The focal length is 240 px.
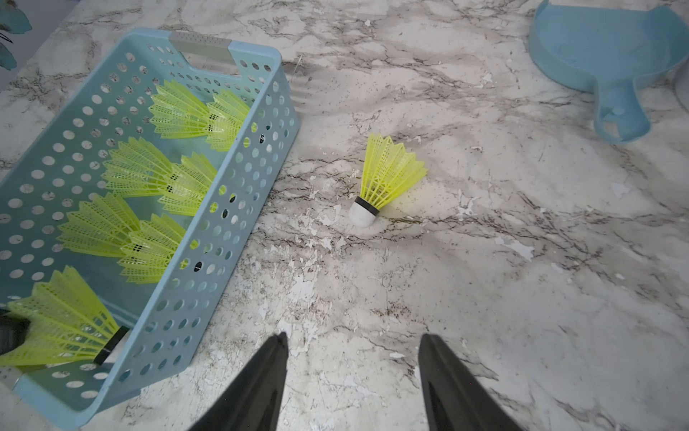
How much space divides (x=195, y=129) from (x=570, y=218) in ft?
1.30

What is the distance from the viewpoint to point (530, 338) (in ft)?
0.64

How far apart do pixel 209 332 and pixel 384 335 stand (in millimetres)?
166

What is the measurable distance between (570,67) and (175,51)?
16.47 inches

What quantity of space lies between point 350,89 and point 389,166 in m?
0.15

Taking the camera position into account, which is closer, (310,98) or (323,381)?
(323,381)

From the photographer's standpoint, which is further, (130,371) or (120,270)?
(120,270)

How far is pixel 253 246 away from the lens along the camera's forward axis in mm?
254

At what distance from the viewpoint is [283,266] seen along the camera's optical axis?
24.3cm

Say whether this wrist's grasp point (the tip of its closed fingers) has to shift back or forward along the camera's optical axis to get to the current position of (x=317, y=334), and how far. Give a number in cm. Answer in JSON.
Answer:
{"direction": "forward", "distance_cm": 12.3}

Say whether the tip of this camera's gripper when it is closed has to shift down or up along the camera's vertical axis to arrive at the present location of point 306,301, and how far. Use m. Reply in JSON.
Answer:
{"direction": "down", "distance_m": 0.027}

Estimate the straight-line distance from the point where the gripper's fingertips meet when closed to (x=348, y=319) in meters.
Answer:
0.13

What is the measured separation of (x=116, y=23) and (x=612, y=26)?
73.7cm

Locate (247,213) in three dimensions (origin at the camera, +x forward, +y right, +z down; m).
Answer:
(0.236, -0.096, 0.000)

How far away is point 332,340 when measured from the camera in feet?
0.70

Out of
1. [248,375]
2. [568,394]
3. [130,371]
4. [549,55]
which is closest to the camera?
[248,375]

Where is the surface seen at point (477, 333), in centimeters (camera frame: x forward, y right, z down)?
(20.1, 11.0, 9.3)

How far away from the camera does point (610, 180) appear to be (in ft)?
0.74

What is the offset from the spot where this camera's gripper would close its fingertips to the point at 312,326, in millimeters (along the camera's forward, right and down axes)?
(126, -32, 45)

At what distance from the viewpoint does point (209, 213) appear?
0.18m

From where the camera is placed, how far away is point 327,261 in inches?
9.38

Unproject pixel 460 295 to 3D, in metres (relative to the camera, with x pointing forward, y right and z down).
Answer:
(0.212, 0.101, 0.067)

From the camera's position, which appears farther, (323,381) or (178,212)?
(178,212)

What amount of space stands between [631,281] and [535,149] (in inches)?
5.11

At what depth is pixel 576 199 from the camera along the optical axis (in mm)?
224

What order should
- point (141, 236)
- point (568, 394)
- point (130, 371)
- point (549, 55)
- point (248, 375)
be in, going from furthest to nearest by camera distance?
point (549, 55)
point (141, 236)
point (568, 394)
point (130, 371)
point (248, 375)

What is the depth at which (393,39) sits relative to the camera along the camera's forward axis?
1.056 ft
